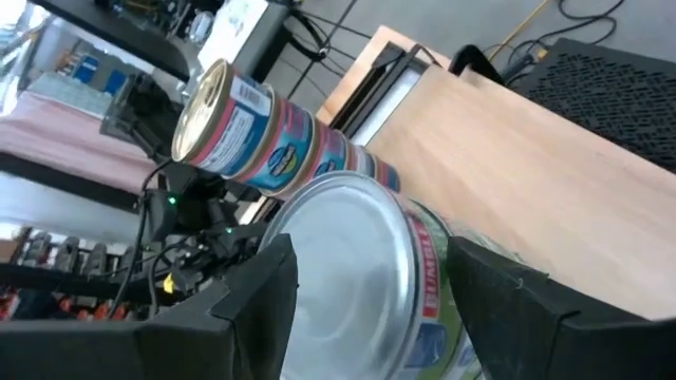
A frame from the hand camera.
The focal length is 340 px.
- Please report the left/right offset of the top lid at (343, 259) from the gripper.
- 1.0cm to the left
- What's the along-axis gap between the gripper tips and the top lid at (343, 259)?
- 1.0cm
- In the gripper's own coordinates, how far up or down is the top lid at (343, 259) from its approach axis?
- 0.9cm down
